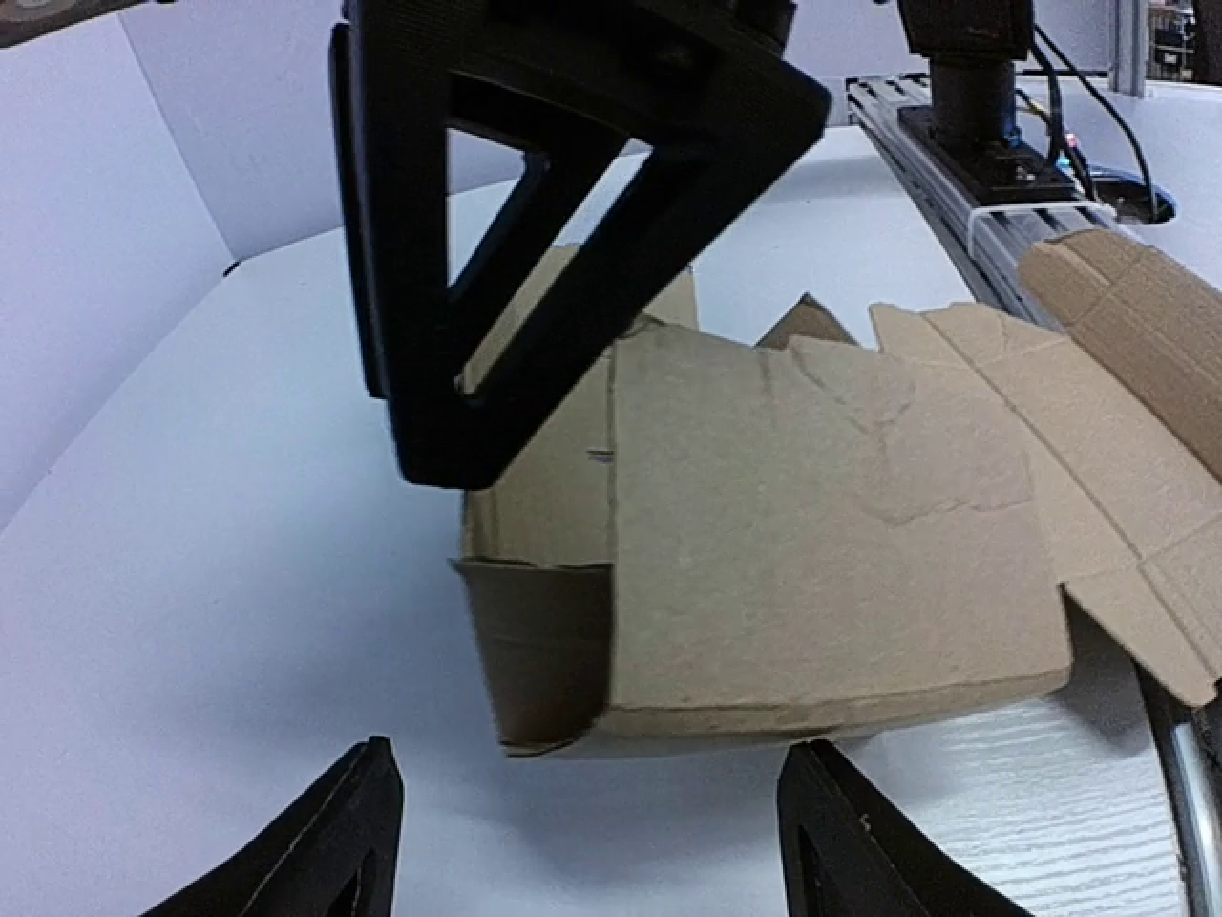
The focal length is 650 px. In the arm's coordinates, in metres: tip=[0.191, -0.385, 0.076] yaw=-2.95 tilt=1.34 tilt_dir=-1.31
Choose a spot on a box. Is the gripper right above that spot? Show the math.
Box: at (745, 543)
Spot straight below the gripper: (671, 876)
Gap right in the image ≈ 0.030 m
Gap up in the image ≈ 0.023 m
Image right, in the arm's axes = (cos(yaw), sin(yaw)) = (cos(-2.95), sin(-2.95)) = (-0.982, -0.190)
Image up, in the arm's axes = (-sin(yaw), cos(yaw)) = (0.190, -0.982)
Move = gap right * image right + gap up * image up = 0.030 * (-0.982, -0.190) + 0.023 * (0.190, -0.982) = (-0.025, -0.028) m
Target = tip + move = (0.191, -0.385) + (-0.025, -0.028) = (0.166, -0.413) m
Length of the move = sqrt((-0.025)^2 + (-0.028)^2) = 0.038 m
Lined up (within 0.02 m)? 0.038 >= 0.02, so no
